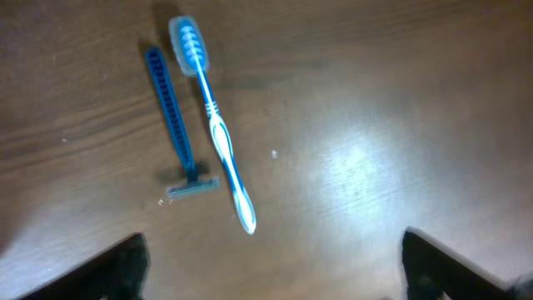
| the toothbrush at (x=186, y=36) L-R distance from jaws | 51 millimeters left |
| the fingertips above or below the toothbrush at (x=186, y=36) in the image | below |
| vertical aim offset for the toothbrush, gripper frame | 65 millimeters up |
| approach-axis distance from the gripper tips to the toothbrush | 117 millimeters |
